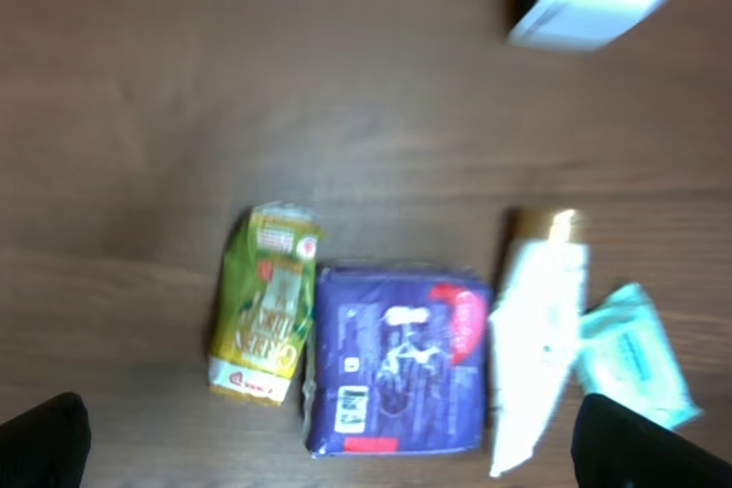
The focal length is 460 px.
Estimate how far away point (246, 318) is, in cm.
31.2
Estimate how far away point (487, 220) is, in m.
0.376
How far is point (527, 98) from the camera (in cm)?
37.5
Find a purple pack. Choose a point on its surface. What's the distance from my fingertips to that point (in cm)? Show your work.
Where the fingertips would meet: at (318, 420), depth: about 9.5 cm
Purple pack: at (395, 382), depth: about 30.9 cm
Forward = object depth - fingertip depth = 30.9 - 9.5 = 21.4 cm
Right of the fingertips: about 4.9 cm
Down from the fingertips: about 5.0 cm
Total distance = sqrt(forward^2 + right^2 + down^2) = sqrt(21.4^2 + 4.9^2 + 5.0^2) = 22.5 cm
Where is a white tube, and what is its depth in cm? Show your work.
Location: (542, 290)
Opposite edges: (521, 463), (548, 211)
Span in the image = sqrt((548 - 521)^2 + (463 - 211)^2) = 253 px
Real span: about 20.2 cm
Distance from the camera = focal length * real span / span in the image = 460 * 20.2 / 253 = 36.7 cm
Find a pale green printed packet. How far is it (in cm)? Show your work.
Location: (627, 368)
Opposite edges: (584, 386), (670, 347)
Span in the image = sqrt((670 - 584)^2 + (386 - 347)^2) = 94 px
Real span: about 7.8 cm
Distance from the camera = focal length * real span / span in the image = 460 * 7.8 / 94 = 38.2 cm
